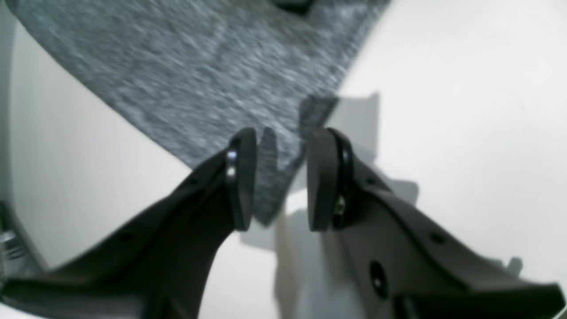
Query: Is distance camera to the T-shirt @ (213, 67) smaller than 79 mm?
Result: no
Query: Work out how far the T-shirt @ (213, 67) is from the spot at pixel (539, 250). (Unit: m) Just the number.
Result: 0.186
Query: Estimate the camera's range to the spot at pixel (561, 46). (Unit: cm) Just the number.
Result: 8.1
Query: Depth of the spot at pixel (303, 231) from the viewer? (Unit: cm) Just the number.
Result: 14.8
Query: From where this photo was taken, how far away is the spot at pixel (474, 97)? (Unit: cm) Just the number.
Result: 9.5
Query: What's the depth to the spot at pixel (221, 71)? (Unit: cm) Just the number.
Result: 14.8
